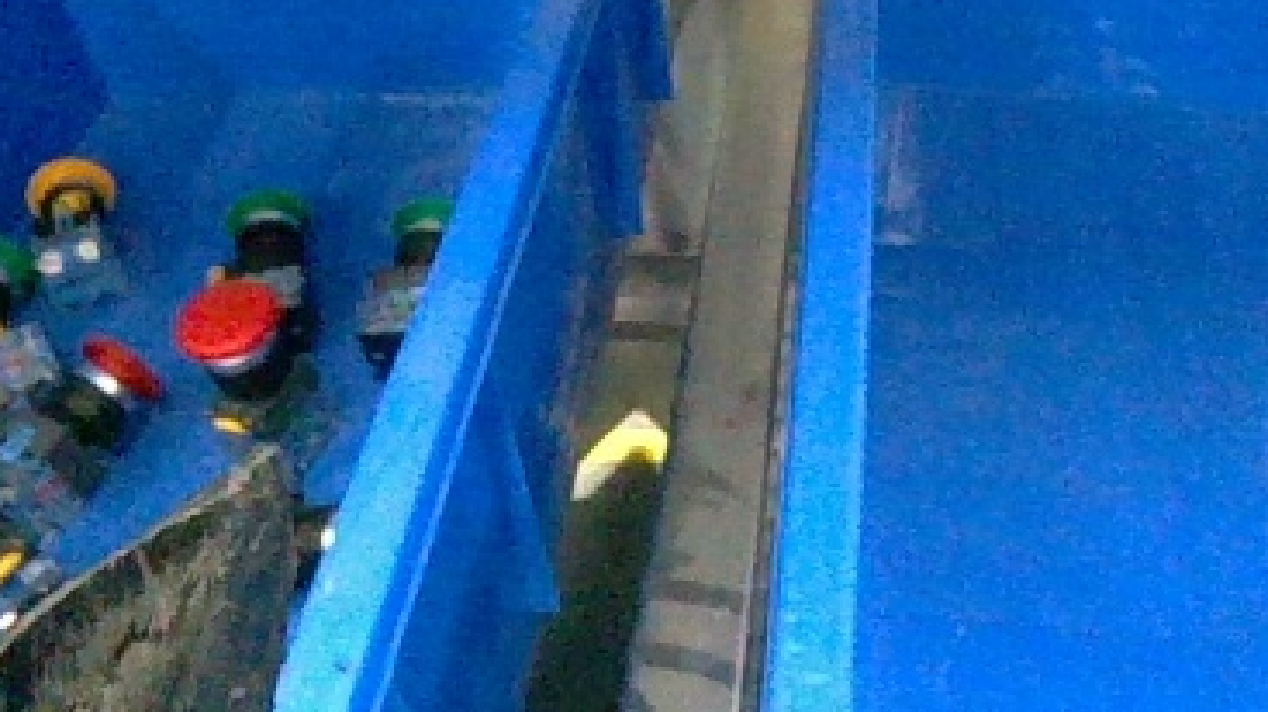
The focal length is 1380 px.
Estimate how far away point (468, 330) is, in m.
0.35
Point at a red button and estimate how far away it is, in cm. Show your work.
Location: (229, 319)
Edges: (192, 357), (265, 283)
Span in pixels = √((265 − 192)² + (357 − 283)²) = 104 px
Real span ≈ 3.9 cm
Depth = focal length × real span ÷ span in pixels = 1380 × 3.9 ÷ 104 = 51.8 cm
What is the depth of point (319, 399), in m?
0.56
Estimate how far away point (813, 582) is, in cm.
29.0
